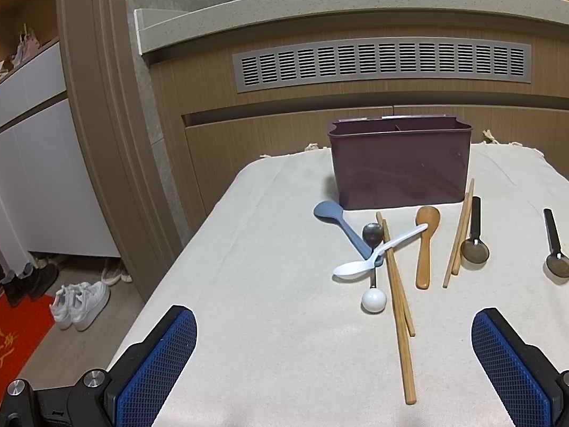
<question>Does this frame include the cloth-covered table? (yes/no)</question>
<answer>yes</answer>
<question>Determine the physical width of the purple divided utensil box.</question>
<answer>My estimate is 17.6 centimetres.</answer>
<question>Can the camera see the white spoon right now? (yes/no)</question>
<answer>yes</answer>
